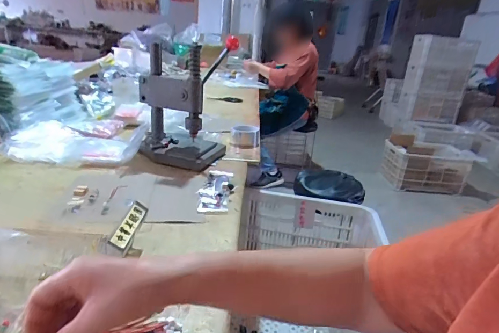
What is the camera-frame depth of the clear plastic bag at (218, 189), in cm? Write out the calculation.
Edges: (215, 170), (215, 212)
True span across the view ~ 9.4 cm
Span in the image = 212 - 170 = 42 px
Focal length ~ 340 px
Depth = focal length * true span / span in the image = 340 * 9.4 / 42 = 76.1 cm
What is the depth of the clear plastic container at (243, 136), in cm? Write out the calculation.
Edges: (230, 137), (259, 137)
True span across the view ~ 9.6 cm
Span in the image = 259 - 230 = 29 px
Depth = focal length * true span / span in the image = 340 * 9.6 / 29 = 112.6 cm
